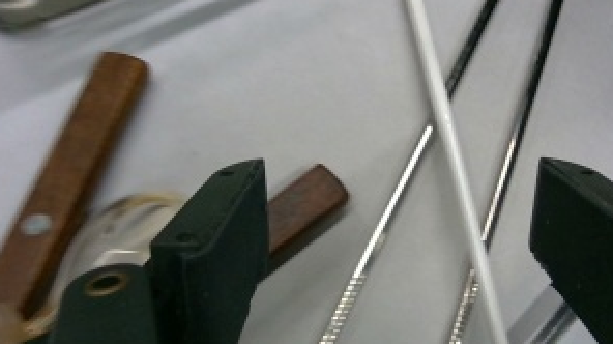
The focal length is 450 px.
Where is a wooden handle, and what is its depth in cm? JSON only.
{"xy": [17, 282], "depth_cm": 11.2}
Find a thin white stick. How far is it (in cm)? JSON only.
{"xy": [444, 121], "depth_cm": 17.6}
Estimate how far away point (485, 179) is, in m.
0.171
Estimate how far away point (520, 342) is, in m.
0.146
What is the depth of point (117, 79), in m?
0.143
